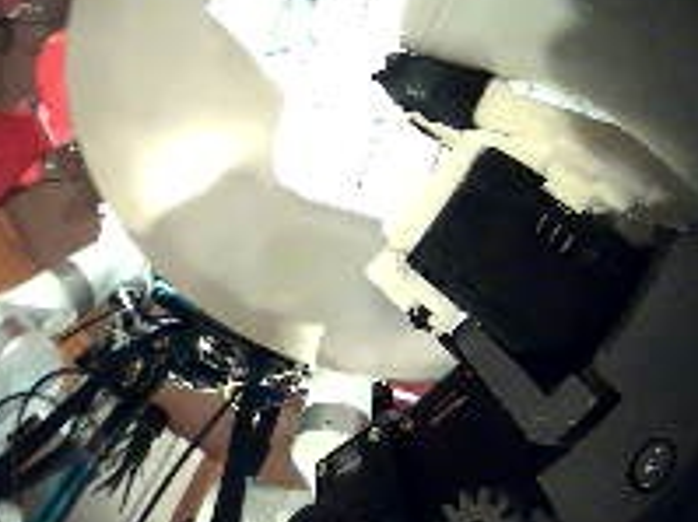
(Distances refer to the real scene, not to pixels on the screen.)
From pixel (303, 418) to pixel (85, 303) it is 38 cm.
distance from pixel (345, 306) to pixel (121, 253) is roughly 39 cm
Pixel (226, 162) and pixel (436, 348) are 34 cm apart.
